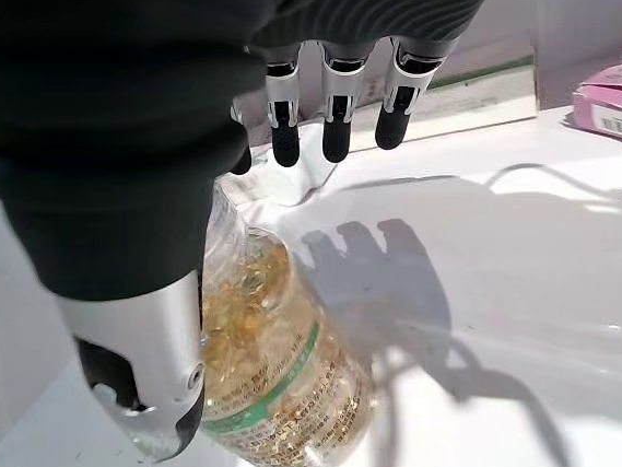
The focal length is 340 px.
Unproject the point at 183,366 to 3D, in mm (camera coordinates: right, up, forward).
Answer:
(-26, -27, 68)

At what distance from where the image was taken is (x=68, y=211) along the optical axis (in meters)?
0.048

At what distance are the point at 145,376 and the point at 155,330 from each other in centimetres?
1.2

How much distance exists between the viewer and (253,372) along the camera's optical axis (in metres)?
0.089

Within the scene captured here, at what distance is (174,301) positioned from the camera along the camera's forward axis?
0.200 ft

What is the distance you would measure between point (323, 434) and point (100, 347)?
7.6cm

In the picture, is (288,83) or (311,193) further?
(311,193)

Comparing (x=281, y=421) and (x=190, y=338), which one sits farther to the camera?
(x=281, y=421)

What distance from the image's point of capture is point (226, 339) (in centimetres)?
8.6

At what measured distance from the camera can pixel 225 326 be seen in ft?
0.284

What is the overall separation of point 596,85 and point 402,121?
5.74 inches

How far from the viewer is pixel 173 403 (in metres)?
0.072

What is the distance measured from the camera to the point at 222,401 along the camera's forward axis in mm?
88

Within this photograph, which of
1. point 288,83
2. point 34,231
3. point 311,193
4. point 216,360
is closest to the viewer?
point 34,231

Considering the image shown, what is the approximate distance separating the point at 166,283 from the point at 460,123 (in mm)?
264

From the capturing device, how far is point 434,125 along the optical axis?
26.8cm

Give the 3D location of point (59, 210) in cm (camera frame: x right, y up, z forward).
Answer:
(-3.5, 0.3, 4.7)

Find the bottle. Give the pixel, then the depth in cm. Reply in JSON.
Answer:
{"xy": [268, 360], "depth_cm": 9.0}
